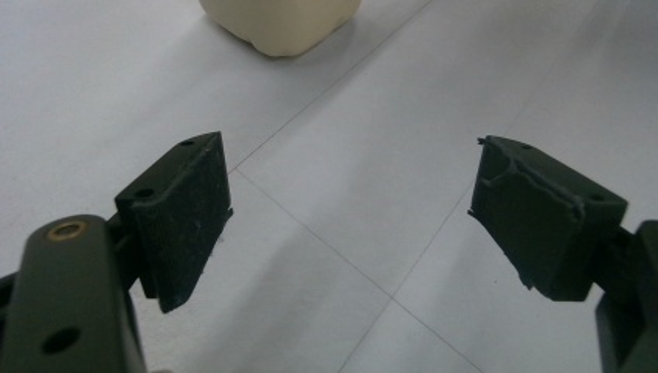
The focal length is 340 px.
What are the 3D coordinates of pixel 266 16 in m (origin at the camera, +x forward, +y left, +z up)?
(0.168, 0.032, 0.085)

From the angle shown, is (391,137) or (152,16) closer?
(391,137)

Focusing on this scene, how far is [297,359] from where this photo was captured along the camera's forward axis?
0.124m

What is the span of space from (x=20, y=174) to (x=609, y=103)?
12.31 inches

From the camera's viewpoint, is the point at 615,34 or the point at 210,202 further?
the point at 615,34

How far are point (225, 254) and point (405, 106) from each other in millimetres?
121

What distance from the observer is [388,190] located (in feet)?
0.525

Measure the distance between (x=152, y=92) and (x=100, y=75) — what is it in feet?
0.108

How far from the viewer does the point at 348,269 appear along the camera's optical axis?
141mm

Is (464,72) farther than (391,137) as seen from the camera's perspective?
Yes

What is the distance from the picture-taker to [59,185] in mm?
150

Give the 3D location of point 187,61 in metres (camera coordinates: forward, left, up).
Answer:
(0.192, 0.081, 0.072)

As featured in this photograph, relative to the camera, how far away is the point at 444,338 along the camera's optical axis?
0.429ft

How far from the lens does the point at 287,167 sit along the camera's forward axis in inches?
6.40

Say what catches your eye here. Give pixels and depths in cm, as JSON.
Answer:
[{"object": "cream square ceramic pen cup", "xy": [281, 24], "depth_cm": 17.1}]

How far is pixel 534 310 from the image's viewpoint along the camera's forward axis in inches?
5.44

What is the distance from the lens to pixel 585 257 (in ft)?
0.222

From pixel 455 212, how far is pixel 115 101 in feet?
0.593
